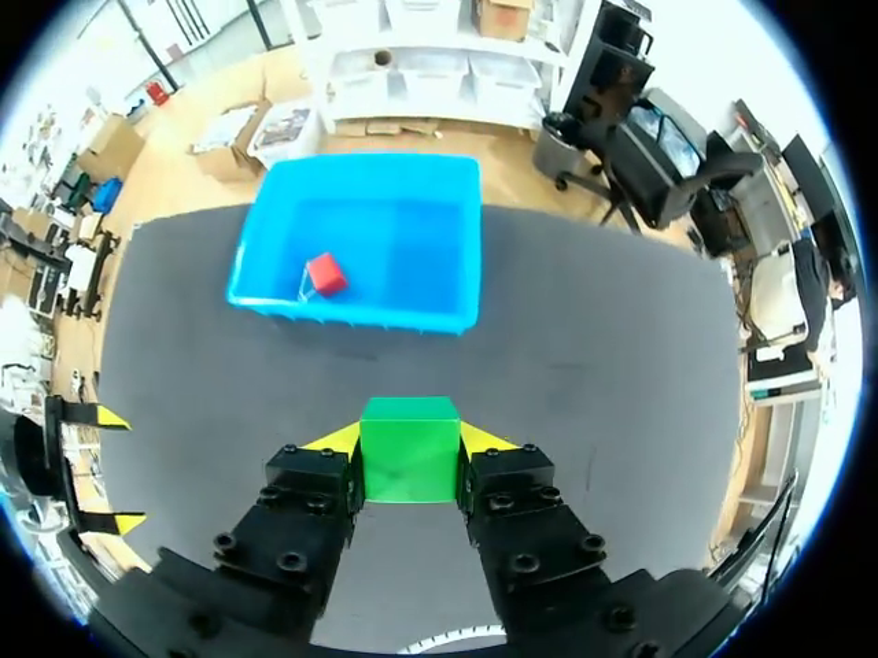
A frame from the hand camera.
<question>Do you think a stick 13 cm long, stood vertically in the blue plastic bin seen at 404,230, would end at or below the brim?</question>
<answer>no</answer>
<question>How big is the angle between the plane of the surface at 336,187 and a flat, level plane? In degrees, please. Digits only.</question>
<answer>85</answer>
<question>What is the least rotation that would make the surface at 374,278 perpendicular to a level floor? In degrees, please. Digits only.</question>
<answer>89</answer>
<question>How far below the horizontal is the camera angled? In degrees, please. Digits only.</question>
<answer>78</answer>
